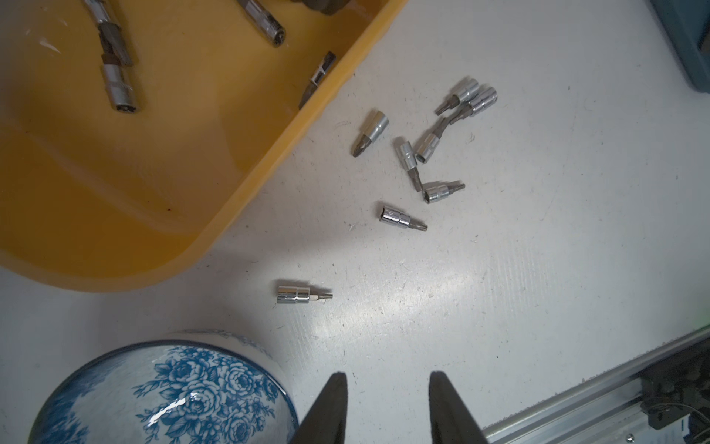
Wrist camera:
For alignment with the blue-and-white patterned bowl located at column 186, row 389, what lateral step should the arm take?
Best guess: 11.8 centimeters to the left.
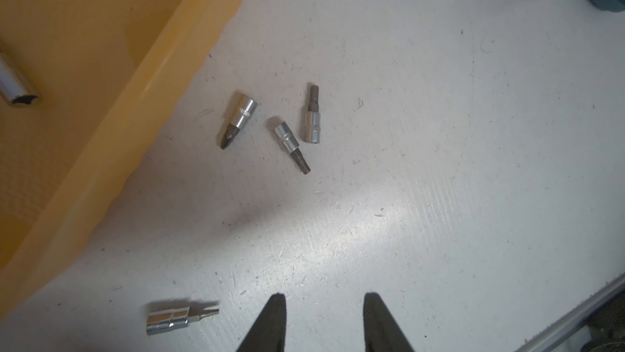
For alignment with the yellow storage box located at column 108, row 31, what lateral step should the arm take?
Best guess: 10.7 centimeters to the left.
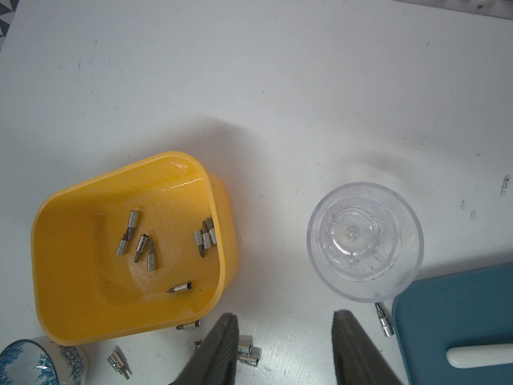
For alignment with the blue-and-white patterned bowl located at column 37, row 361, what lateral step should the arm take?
Best guess: 29.1 centimeters to the left.
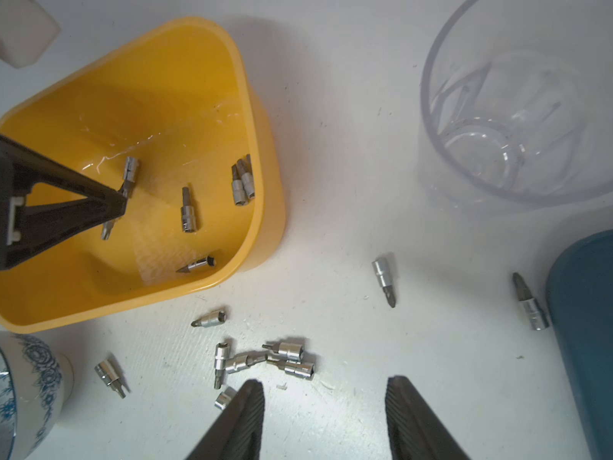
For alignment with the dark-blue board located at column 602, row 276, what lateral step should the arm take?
Best guess: 17.8 centimeters to the right.
